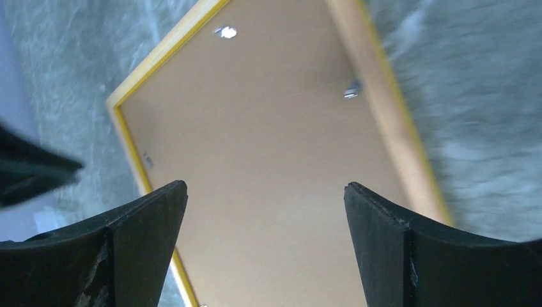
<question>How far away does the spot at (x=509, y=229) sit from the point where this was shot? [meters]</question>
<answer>The camera is 0.172 meters from the spot at (x=509, y=229).</answer>
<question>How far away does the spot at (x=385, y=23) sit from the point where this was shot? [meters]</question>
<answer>The camera is 0.185 meters from the spot at (x=385, y=23).</answer>
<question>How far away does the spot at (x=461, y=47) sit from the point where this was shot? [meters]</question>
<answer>The camera is 0.166 meters from the spot at (x=461, y=47).</answer>
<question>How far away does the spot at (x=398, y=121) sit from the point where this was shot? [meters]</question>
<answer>The camera is 0.185 meters from the spot at (x=398, y=121).</answer>
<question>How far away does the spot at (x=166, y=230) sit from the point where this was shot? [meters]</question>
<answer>The camera is 0.122 meters from the spot at (x=166, y=230).</answer>
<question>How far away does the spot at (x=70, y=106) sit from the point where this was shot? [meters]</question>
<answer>The camera is 0.477 meters from the spot at (x=70, y=106).</answer>
